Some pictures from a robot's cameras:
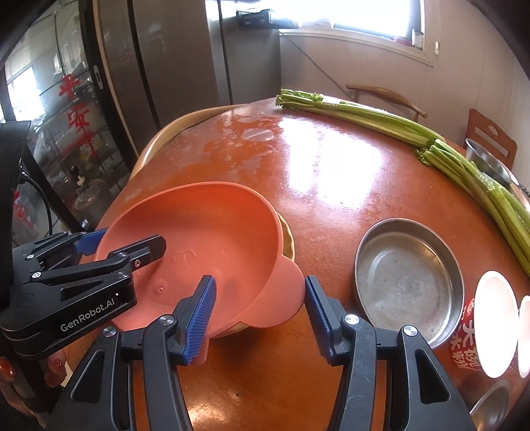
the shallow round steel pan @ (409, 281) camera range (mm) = 159
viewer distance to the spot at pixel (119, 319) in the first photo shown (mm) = 107
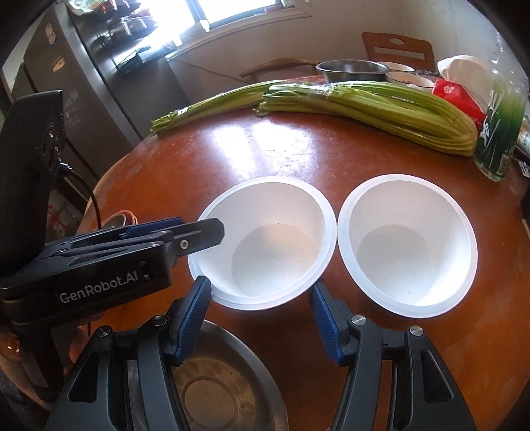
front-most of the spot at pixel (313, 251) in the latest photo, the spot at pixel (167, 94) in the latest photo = spot at pixel (313, 251) in the latest photo
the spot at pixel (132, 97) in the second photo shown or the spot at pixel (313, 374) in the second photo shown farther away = spot at pixel (132, 97) in the second photo shown
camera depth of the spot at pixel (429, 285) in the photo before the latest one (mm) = 152
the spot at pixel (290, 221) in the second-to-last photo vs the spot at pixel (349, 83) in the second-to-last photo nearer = spot at pixel (290, 221) in the second-to-last photo
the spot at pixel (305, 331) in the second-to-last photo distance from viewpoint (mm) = 146
